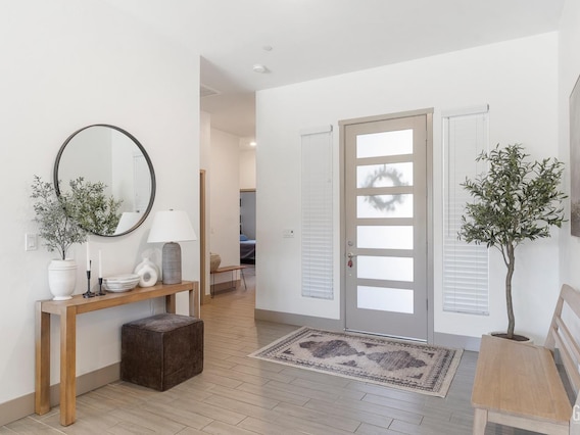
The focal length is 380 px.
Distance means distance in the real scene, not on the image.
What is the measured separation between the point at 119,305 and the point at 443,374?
108 inches

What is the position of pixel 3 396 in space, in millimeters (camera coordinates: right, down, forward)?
(-1830, 1144, 2435)

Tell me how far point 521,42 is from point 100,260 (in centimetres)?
421

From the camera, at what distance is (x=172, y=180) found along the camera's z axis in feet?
12.2

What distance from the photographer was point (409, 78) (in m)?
4.22

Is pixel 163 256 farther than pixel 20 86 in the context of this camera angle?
Yes

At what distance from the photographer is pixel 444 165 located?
4.00 m

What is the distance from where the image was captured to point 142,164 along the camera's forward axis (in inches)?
134

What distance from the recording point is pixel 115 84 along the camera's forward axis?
10.5ft

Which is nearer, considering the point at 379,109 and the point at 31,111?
the point at 31,111

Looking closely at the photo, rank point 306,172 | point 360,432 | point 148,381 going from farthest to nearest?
point 306,172 → point 148,381 → point 360,432

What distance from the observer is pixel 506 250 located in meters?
3.40

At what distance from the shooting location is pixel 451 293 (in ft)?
13.0

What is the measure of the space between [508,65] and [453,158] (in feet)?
3.25

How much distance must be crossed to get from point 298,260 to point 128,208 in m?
2.27

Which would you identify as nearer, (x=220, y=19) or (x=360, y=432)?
(x=360, y=432)

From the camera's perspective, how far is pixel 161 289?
3.17 m

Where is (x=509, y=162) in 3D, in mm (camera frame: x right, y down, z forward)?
(1848, -461, 3267)

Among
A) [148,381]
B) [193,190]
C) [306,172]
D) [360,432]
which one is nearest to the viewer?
[360,432]

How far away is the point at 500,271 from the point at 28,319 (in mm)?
4000

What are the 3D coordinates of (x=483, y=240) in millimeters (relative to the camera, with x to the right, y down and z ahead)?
(1700, 202, 3400)

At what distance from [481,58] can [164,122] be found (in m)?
3.19

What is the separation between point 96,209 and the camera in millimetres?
2937
